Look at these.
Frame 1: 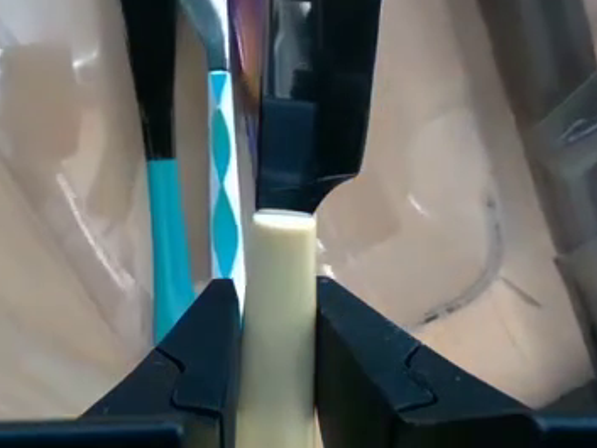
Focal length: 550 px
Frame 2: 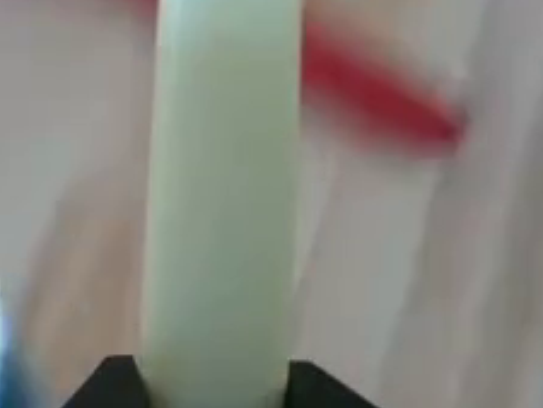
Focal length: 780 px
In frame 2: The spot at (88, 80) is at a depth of 211 millimeters.
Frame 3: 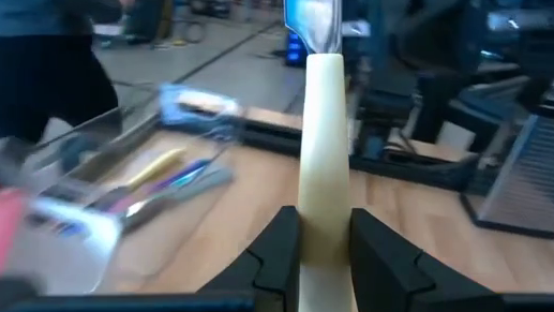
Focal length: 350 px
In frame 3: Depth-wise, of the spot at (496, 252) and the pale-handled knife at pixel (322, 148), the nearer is the pale-handled knife at pixel (322, 148).
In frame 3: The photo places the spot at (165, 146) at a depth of 556 millimeters.
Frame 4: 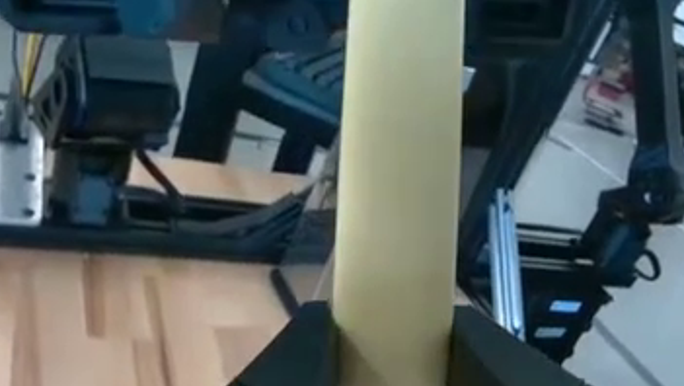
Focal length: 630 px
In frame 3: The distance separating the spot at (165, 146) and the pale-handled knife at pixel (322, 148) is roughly 491 millimeters.
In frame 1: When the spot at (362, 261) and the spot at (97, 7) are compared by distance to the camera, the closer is the spot at (97, 7).
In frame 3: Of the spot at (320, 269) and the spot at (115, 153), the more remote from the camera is the spot at (115, 153).
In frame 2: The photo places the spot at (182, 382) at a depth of 93 millimeters.
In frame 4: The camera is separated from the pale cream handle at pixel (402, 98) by 97 millimeters.
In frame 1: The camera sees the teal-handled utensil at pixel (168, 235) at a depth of 176 millimeters.
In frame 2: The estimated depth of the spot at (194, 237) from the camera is 93 millimeters.
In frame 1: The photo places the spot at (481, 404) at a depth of 64 millimeters.
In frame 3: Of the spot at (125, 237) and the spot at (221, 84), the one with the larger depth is the spot at (221, 84).
